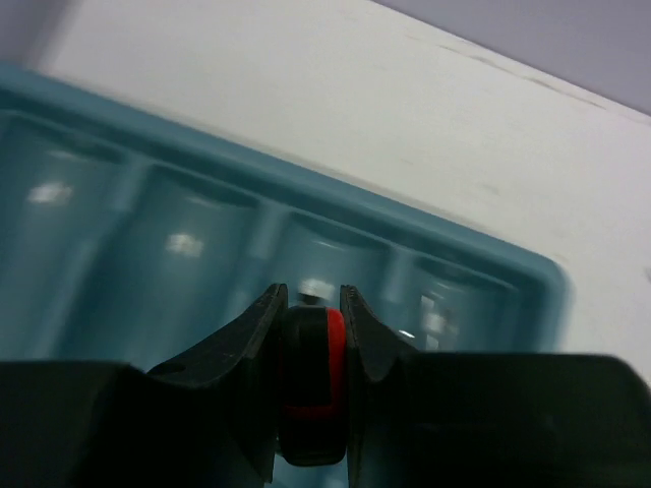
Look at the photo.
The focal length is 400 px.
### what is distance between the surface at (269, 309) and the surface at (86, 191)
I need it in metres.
~0.323 m

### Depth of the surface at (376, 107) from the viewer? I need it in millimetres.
~425 mm

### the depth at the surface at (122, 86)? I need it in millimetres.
~386 mm

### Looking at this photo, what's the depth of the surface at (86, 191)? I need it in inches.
~14.1 in

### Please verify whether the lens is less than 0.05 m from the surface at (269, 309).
nope

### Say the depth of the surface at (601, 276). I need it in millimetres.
~436 mm

